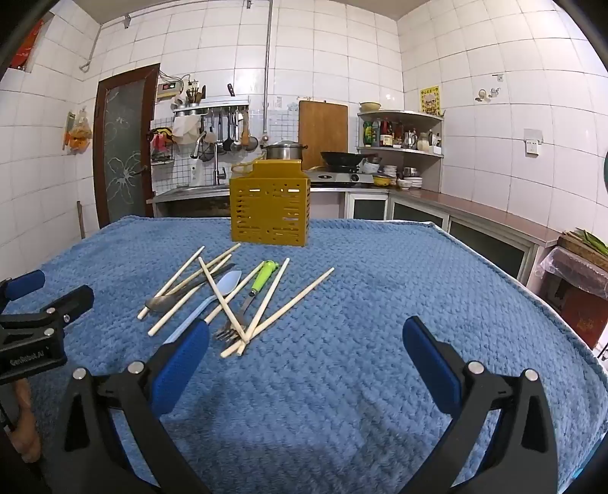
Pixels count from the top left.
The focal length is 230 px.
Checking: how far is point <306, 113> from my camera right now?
65.3 inches
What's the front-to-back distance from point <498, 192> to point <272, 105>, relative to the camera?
19.3 inches
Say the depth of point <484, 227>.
30.8 inches
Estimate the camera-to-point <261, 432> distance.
4.9 inches
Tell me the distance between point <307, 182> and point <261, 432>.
15.1 inches
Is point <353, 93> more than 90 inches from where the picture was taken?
no
